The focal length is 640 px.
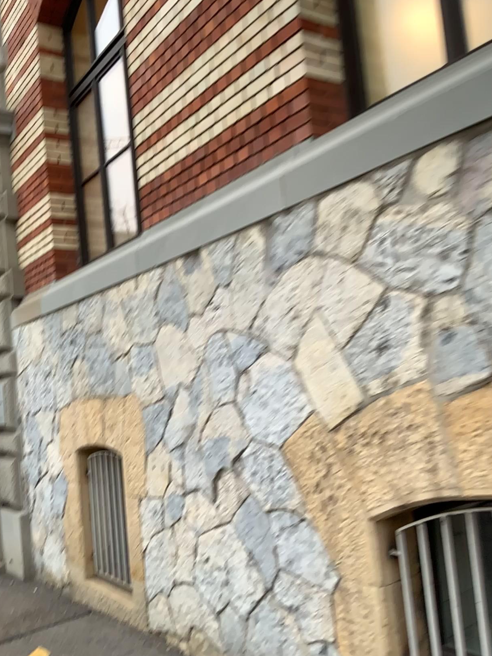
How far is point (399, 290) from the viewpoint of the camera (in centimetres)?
238

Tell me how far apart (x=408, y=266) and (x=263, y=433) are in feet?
3.75

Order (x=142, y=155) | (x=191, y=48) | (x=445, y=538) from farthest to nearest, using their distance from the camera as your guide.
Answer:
(x=142, y=155) → (x=191, y=48) → (x=445, y=538)

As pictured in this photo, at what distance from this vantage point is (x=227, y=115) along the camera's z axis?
3.44 m

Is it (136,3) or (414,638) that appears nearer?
(414,638)

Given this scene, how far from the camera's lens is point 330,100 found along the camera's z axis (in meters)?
2.92

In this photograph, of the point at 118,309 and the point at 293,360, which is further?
the point at 118,309

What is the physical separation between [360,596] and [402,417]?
0.79 m

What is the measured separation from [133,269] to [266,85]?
158 cm

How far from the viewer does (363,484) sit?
255 cm

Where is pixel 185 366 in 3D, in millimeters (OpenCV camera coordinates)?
(-350, 221, 3676)

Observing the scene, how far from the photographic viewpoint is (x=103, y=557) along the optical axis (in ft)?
16.0

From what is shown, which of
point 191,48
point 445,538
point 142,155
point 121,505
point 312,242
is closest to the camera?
point 445,538

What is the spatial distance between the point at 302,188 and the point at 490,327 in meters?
1.08

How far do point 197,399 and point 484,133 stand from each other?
6.86ft

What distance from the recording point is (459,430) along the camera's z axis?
2.17 metres

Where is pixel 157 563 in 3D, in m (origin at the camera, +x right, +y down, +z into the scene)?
(-0.56, 1.49, 4.06)

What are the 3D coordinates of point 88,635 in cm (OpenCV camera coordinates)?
(-101, 198, 412)

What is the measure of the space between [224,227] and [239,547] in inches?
64.8

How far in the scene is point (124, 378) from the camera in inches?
175

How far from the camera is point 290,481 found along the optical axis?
2909mm

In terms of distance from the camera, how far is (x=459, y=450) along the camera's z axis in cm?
217
